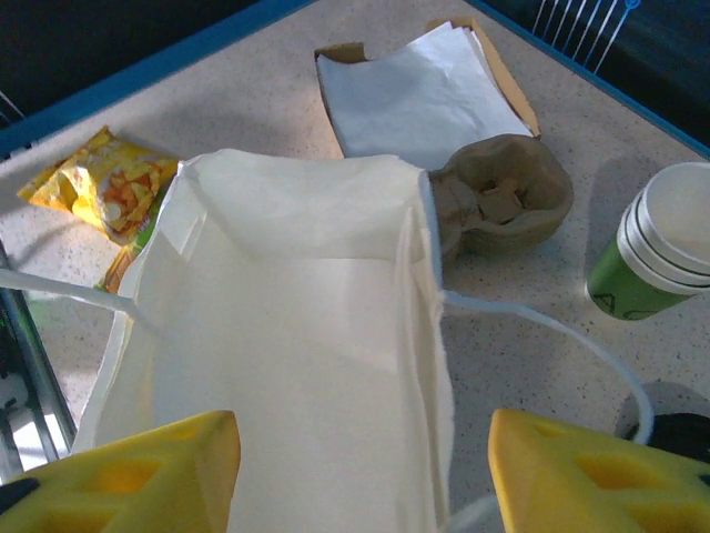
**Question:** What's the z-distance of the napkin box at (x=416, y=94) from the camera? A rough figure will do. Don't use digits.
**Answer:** Five hundred eighteen millimetres

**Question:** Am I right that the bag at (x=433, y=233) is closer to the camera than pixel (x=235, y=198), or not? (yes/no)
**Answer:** Yes

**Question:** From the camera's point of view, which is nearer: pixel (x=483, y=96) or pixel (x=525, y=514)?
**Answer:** Pixel (x=525, y=514)

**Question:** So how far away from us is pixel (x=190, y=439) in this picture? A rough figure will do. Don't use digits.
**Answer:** Seventy-seven millimetres

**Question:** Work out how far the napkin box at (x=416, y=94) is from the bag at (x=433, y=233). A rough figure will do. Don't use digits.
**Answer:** Three hundred ninety-nine millimetres

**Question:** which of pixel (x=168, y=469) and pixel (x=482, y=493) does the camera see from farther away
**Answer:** Pixel (x=482, y=493)

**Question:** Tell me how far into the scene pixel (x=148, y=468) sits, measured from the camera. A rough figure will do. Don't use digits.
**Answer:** Seventy millimetres

